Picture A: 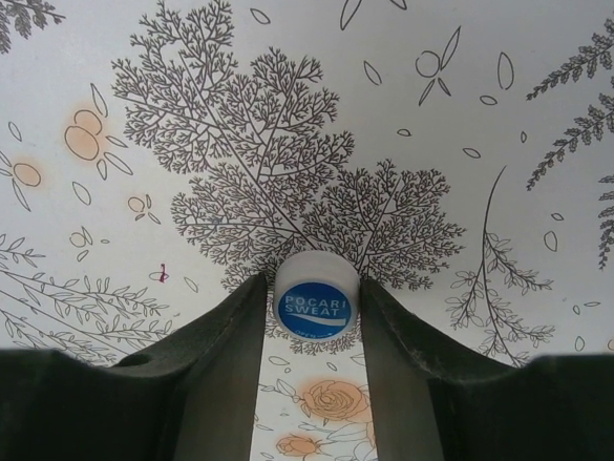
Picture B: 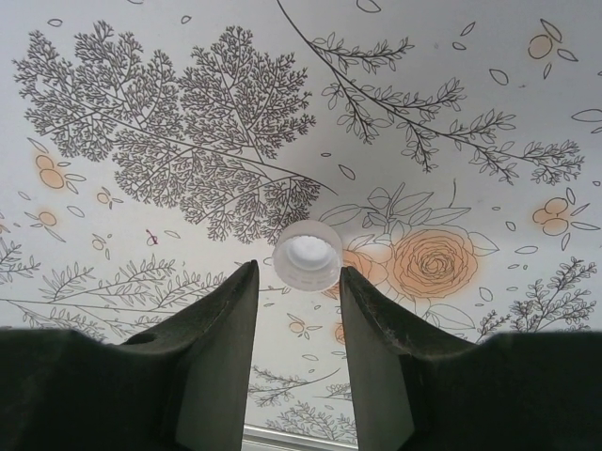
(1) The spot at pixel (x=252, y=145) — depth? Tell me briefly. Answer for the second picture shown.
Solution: The depth of the spot at pixel (x=252, y=145) is 5.9 inches.
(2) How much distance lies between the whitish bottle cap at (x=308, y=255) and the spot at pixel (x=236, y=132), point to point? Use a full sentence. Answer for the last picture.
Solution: The whitish bottle cap at (x=308, y=255) and the spot at pixel (x=236, y=132) sit about 2.3 inches from each other.
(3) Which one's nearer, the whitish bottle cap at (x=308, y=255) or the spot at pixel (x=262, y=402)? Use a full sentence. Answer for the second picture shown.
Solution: The whitish bottle cap at (x=308, y=255) and the spot at pixel (x=262, y=402) differ in depth, and the closer of them is the whitish bottle cap at (x=308, y=255).
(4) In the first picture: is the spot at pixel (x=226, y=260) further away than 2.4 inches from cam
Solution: yes
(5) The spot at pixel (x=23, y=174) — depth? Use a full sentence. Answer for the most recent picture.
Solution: From where the picture was taken, the spot at pixel (x=23, y=174) is about 6.7 inches away.
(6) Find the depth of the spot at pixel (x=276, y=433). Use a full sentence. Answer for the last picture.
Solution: Judging by eye, the spot at pixel (x=276, y=433) is 9.8 inches from the camera.
